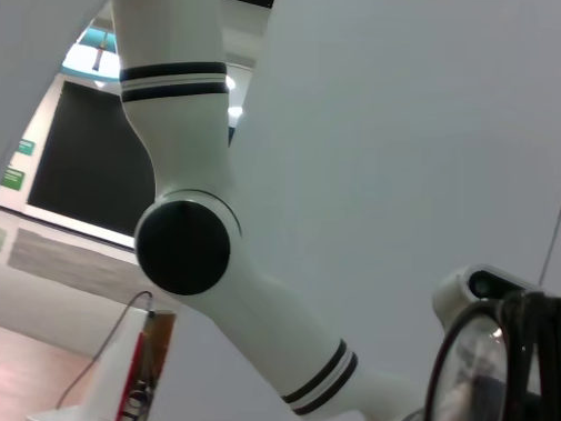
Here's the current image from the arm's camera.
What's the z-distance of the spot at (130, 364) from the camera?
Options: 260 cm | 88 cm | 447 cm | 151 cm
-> 151 cm
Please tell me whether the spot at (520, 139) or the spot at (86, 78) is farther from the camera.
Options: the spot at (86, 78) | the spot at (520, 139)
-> the spot at (86, 78)
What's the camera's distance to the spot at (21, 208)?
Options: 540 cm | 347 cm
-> 347 cm
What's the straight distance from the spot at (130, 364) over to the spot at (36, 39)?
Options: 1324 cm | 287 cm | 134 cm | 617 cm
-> 134 cm
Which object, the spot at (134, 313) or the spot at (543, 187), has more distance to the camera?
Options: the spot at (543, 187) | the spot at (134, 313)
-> the spot at (134, 313)
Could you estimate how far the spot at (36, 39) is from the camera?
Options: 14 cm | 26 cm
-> 26 cm
